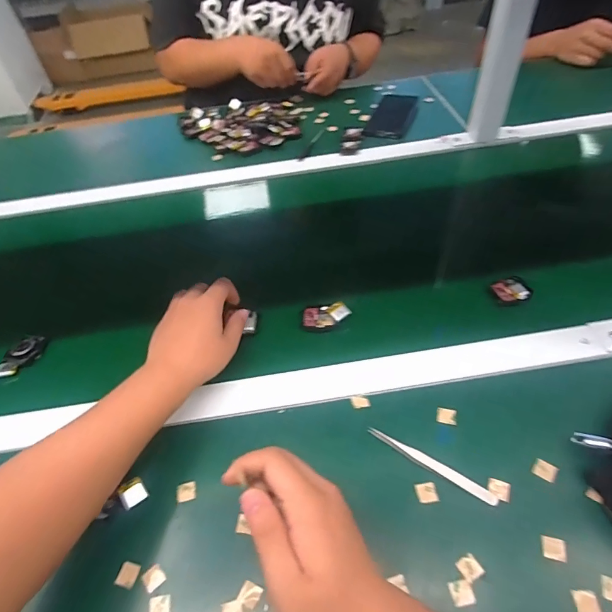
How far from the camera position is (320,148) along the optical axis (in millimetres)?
749

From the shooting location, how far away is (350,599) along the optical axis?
241 millimetres

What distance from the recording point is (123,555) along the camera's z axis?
0.339 m

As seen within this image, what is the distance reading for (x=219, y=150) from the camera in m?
0.772

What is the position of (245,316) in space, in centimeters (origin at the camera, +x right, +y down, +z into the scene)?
(-7.1, 1.2, 47.2)

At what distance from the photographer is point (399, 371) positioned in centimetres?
43.3

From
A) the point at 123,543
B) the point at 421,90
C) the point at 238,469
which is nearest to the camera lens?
the point at 238,469

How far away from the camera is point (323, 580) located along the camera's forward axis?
23.9cm

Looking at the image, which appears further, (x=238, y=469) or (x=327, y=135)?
(x=327, y=135)

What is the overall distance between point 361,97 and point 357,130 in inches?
7.28

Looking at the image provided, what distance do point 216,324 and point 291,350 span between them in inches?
6.91

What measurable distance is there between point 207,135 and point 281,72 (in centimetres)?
19.8

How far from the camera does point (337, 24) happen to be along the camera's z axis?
95.1 cm

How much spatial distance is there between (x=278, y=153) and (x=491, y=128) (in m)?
0.378

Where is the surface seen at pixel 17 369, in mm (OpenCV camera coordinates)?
(-344, 76, 480)

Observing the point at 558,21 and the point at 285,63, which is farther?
the point at 558,21

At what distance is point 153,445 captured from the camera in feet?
1.299

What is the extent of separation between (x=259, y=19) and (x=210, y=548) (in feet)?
3.293

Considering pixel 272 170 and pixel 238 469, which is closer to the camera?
pixel 238 469

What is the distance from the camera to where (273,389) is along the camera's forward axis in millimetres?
429

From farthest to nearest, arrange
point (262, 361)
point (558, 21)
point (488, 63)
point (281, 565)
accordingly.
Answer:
point (558, 21), point (488, 63), point (262, 361), point (281, 565)

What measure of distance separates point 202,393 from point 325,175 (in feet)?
1.593

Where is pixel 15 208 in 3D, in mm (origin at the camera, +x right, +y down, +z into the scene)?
(-515, -174, 716)
